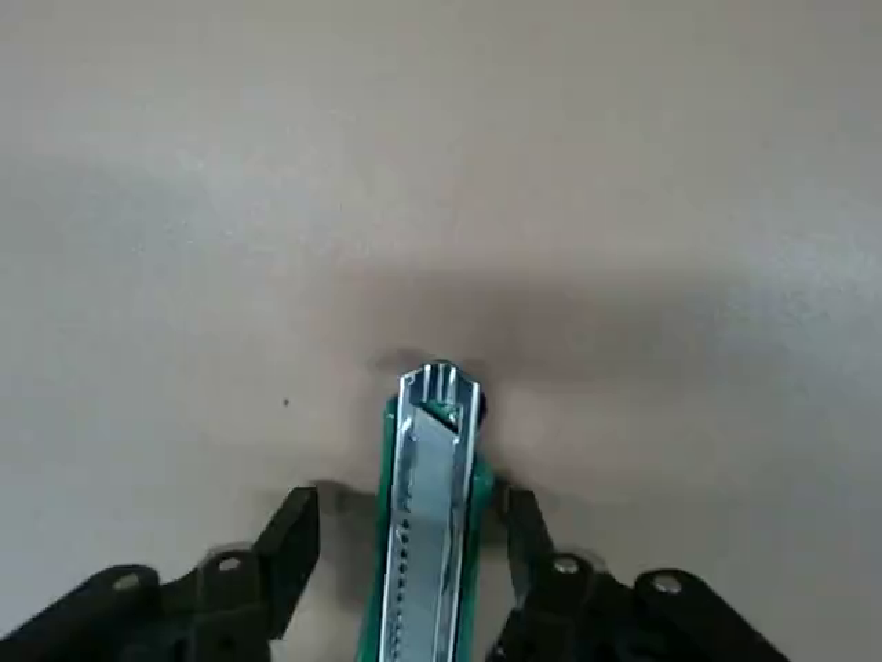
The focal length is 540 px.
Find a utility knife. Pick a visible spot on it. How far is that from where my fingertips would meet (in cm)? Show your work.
Where the fingertips would meet: pixel (415, 512), depth ≈ 15.6 cm
Utility knife: pixel (429, 519), depth ≈ 14.1 cm
Ahead = object depth - fingertip depth = 14.1 - 15.6 = -1.5 cm
Right of the fingertips ≈ 0.5 cm
Down from the fingertips ≈ -0.3 cm
Total distance = sqrt(ahead^2 + right^2 + down^2) = sqrt((-1.5)^2 + 0.5^2 + (-0.3)^2) = 1.6 cm
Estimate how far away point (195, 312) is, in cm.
15.3
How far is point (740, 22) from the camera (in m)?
0.137
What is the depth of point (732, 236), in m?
0.143
